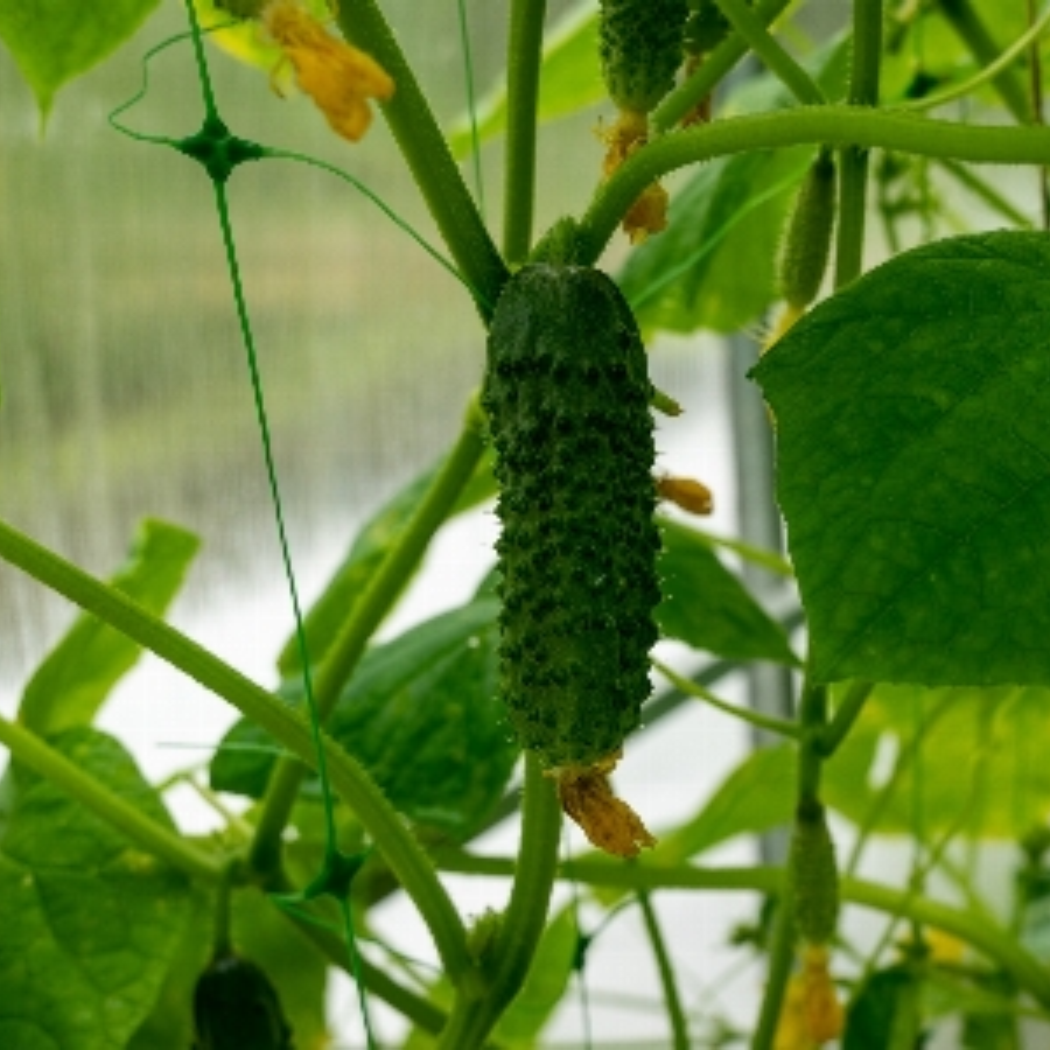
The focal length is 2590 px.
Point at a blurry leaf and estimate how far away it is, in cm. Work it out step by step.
Pixel: (411, 722)
Endpoints: (211, 782), (498, 701)
Apparent span = sqrt((498 - 211)^2 + (782 - 701)^2) = 298 px
Physical span ≈ 7.2 cm
Depth = focal length * physical span / apparent span = 2590 * 7.2 / 298 = 62.6 cm
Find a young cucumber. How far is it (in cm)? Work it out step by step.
Pixel: (575, 530)
Endpoints: (561, 271), (603, 845)
Apparent span = sqrt((603 - 561)^2 + (845 - 271)^2) = 576 px
Physical span ≈ 10.0 cm
Depth = focal length * physical span / apparent span = 2590 * 10.0 / 576 = 45.0 cm
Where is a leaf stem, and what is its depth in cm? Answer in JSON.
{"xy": [890, 141], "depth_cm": 43.3}
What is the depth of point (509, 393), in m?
0.457
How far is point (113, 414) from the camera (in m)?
0.856
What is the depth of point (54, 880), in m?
0.593
